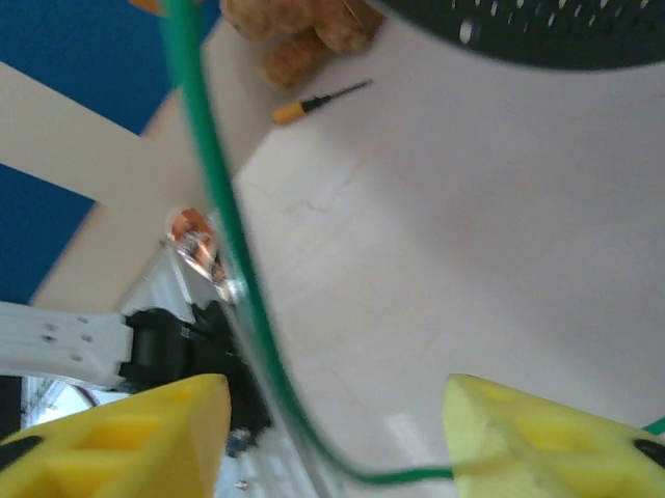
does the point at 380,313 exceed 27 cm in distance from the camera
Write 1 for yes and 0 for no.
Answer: 1
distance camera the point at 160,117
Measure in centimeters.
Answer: 59 cm
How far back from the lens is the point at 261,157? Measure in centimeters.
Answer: 61 cm
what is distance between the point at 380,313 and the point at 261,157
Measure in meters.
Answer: 0.33 m
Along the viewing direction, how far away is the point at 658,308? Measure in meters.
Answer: 0.27 m
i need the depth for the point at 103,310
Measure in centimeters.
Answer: 75 cm
